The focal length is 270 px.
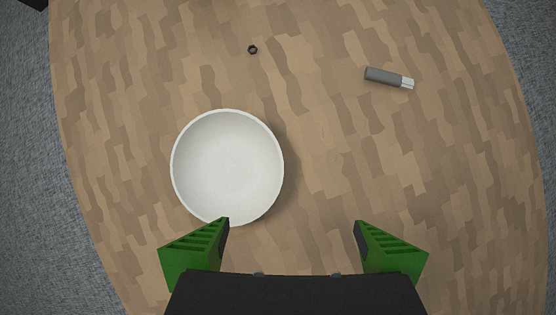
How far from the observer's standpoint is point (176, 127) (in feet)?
0.953

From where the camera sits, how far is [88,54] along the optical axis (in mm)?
297

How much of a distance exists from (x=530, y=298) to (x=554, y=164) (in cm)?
113.7

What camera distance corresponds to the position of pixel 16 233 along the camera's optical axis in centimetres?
104.9

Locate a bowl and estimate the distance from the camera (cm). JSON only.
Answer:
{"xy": [227, 167], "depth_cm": 28.4}

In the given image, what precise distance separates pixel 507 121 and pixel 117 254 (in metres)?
0.539

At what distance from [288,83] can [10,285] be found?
2.226 meters

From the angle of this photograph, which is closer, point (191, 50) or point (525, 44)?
point (191, 50)

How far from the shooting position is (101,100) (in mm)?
297

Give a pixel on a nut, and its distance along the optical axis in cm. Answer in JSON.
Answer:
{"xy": [250, 47], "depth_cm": 28.0}

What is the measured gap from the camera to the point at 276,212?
0.937 ft

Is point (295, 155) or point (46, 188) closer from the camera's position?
point (295, 155)

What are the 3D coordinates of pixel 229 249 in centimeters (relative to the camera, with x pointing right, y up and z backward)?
(-5.4, -10.2, -29.0)

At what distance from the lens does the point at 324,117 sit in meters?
0.280

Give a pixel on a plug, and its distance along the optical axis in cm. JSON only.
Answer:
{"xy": [388, 78], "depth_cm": 26.1}

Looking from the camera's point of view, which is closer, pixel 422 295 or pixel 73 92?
pixel 422 295

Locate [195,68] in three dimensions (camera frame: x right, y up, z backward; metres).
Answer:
(-0.093, 0.100, -0.288)

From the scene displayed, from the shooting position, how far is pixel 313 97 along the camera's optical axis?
280mm

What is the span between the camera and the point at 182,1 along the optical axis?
0.287 meters

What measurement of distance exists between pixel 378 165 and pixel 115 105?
320mm
